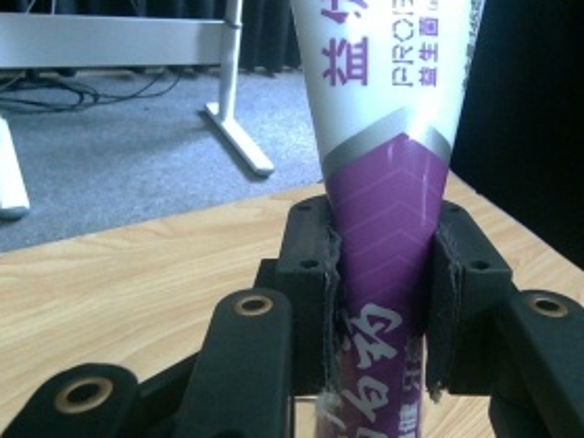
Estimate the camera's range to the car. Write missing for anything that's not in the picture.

missing

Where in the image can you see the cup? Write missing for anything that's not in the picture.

missing

Checking: how far is the spot at pixel (x=232, y=174) from my camera right now?

It's about 161.1 cm away.

In this photo, does the spot at pixel (x=195, y=17) lie less than 100 cm from the point the shot was taken from?

Nope.

